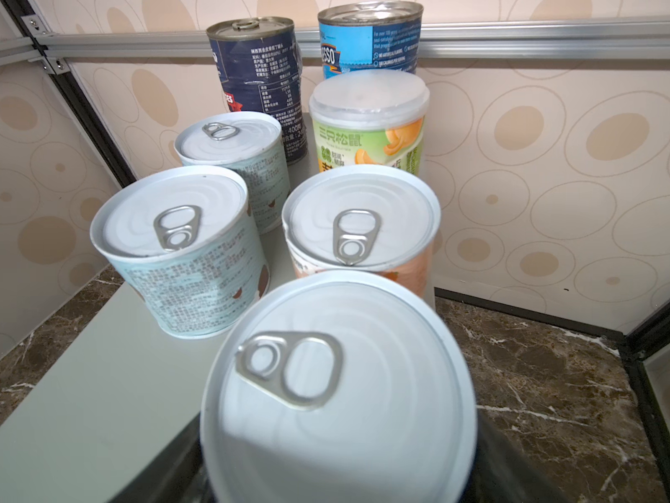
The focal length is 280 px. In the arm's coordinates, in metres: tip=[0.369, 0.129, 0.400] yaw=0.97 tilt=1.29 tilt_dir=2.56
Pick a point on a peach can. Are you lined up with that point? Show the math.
Peach can: pixel (362, 215)
Spot straight below the gripper: (335, 411)
Error right in the picture ~ 0.013 m
Error up in the picture ~ 0.072 m
Picture right, in the arm's axes = (cos(yaw), sin(yaw)) = (cos(0.97), sin(0.97)) = (0.565, 0.825)
Picture up, in the arm's axes = (-sin(yaw), cos(yaw)) = (-0.825, 0.565)
Move = error right * picture right + error up * picture up = 0.013 * (0.565, 0.825) + 0.072 * (-0.825, 0.565) = (-0.052, 0.051) m
Target = tip + move = (0.369, 0.129) + (-0.052, 0.051) = (0.317, 0.180) m
Distance to move = sqrt((-0.052)**2 + 0.051**2) = 0.073 m
Lined up (within 0.02 m)? 0.073 >= 0.02, so no
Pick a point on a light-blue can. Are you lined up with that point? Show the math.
Light-blue can: pixel (172, 231)
Spot straight below the gripper: (335, 411)
Error right in the picture ~ -0.077 m
Error up in the picture ~ 0.071 m
Picture right, in the arm's axes = (cos(yaw), sin(yaw)) = (cos(0.97), sin(0.97)) = (0.565, 0.825)
Picture up, in the arm's axes = (-sin(yaw), cos(yaw)) = (-0.825, 0.565)
Move = error right * picture right + error up * picture up = -0.077 * (0.565, 0.825) + 0.071 * (-0.825, 0.565) = (-0.102, -0.023) m
Target = tip + move = (0.369, 0.129) + (-0.102, -0.023) = (0.267, 0.106) m
Distance to move = sqrt((-0.102)**2 + (-0.023)**2) = 0.105 m
Lined up (within 0.02 m)? 0.105 >= 0.02, so no
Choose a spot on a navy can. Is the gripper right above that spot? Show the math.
Navy can: pixel (256, 49)
Spot straight below the gripper: (335, 411)
Error right in the picture ~ -0.058 m
Error up in the picture ~ 0.227 m
Picture right, in the arm's axes = (cos(yaw), sin(yaw)) = (cos(0.97), sin(0.97)) = (0.565, 0.825)
Picture up, in the arm's axes = (-sin(yaw), cos(yaw)) = (-0.825, 0.565)
Move = error right * picture right + error up * picture up = -0.058 * (0.565, 0.825) + 0.227 * (-0.825, 0.565) = (-0.220, 0.080) m
Target = tip + move = (0.369, 0.129) + (-0.220, 0.080) = (0.149, 0.209) m
Distance to move = sqrt((-0.220)**2 + 0.080**2) = 0.234 m
Lined up (within 0.02 m)? 0.234 >= 0.02, so no
